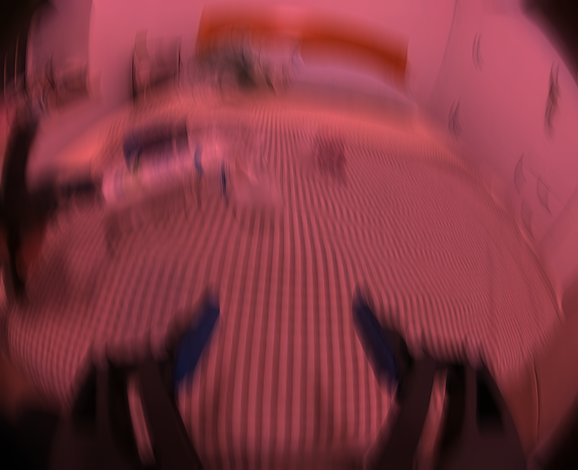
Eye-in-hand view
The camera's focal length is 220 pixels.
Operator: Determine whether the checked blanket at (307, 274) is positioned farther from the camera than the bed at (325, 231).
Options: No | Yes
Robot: No
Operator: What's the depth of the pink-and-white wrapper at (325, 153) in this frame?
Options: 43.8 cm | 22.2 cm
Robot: 43.8 cm
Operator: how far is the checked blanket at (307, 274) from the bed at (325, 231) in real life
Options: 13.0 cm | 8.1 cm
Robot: 8.1 cm
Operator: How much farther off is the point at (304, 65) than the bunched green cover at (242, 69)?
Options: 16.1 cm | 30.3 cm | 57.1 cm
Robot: 16.1 cm
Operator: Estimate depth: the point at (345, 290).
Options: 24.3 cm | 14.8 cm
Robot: 24.3 cm
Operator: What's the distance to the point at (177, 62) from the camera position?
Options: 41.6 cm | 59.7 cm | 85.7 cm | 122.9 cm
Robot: 122.9 cm
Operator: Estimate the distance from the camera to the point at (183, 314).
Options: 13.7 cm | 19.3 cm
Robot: 19.3 cm
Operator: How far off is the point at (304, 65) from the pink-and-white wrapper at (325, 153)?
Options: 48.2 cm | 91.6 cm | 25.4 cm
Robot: 91.6 cm
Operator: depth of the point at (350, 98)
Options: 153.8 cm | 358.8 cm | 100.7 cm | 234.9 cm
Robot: 100.7 cm
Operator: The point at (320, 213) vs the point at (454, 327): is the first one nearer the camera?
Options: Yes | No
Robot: No
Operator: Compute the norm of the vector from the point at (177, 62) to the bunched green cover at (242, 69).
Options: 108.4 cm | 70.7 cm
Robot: 108.4 cm
